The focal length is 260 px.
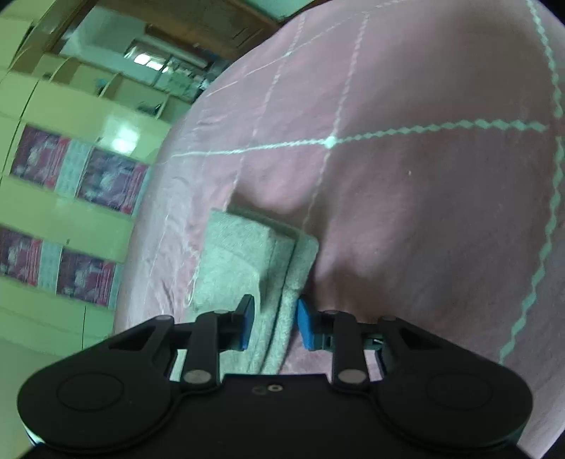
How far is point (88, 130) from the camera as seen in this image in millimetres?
1390

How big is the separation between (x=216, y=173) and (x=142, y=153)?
1.655 metres

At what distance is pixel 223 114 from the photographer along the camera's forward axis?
1.436 feet

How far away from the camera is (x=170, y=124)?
1.729 m

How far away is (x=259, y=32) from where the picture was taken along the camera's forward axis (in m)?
1.776

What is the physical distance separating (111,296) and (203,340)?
2.114m

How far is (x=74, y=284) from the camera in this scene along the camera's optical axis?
1.536 m

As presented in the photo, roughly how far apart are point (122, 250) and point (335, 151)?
195.3 centimetres

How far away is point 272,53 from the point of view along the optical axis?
0.342 meters

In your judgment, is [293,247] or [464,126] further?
[293,247]

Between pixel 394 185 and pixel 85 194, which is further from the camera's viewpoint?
pixel 85 194

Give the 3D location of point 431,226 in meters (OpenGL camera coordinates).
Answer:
(0.073, 0.007, -0.111)

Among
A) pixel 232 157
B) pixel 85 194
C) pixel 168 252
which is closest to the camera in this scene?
pixel 232 157

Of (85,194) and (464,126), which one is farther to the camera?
(85,194)

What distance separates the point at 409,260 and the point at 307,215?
0.284 ft

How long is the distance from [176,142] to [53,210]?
1356 mm

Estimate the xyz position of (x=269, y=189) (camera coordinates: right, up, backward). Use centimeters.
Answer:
(-0.8, 4.7, -23.9)

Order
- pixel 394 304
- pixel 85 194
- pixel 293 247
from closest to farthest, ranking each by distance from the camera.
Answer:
pixel 394 304
pixel 293 247
pixel 85 194

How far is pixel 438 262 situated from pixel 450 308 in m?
0.022

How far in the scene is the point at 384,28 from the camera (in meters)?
0.160

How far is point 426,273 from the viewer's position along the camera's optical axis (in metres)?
0.107

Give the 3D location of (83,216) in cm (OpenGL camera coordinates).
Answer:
(-138.6, 17.0, -150.7)

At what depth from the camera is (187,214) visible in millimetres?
441
